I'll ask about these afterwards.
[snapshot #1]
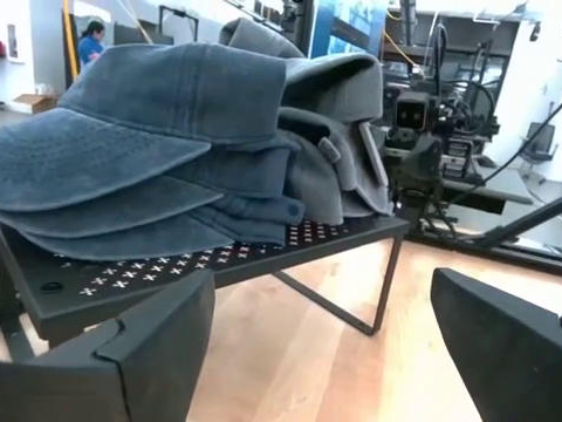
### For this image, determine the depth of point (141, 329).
7.0 centimeters

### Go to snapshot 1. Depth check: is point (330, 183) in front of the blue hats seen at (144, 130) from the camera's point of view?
no

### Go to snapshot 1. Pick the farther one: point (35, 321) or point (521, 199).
point (521, 199)

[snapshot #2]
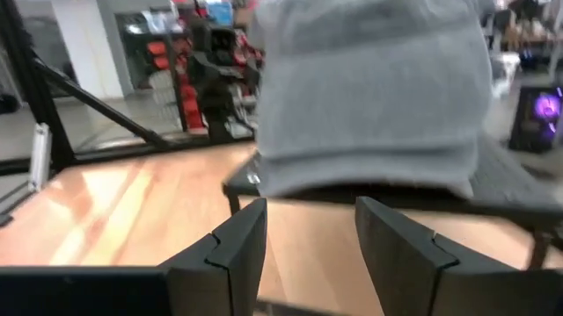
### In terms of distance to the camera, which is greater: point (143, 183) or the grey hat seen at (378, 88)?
point (143, 183)

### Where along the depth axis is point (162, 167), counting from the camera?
62.5 centimeters

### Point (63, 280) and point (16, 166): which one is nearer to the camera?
point (63, 280)

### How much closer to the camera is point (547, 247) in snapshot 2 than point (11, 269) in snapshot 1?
3.3 centimeters

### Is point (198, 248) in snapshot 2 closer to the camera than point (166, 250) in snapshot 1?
yes

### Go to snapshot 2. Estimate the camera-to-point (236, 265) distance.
6.3 centimeters

